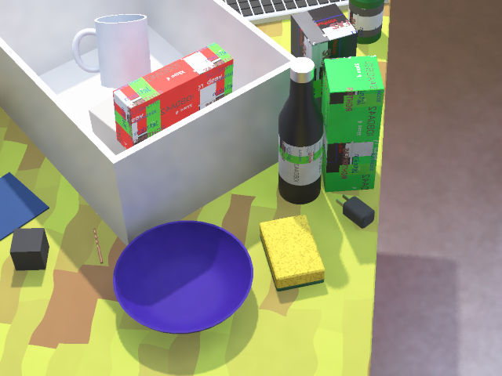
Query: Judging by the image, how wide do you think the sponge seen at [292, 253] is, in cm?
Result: 7
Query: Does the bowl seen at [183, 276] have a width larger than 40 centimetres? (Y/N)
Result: N
